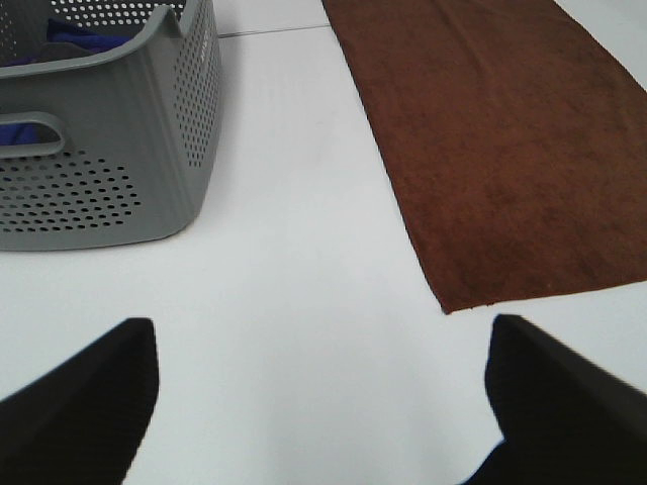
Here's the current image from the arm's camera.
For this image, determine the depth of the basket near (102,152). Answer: 36.2 centimetres.
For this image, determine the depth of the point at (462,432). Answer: 34.4 centimetres.
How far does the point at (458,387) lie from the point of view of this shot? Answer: 36.4 centimetres.
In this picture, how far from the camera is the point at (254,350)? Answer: 38.6 centimetres.
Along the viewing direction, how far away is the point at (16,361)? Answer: 38.3 centimetres.
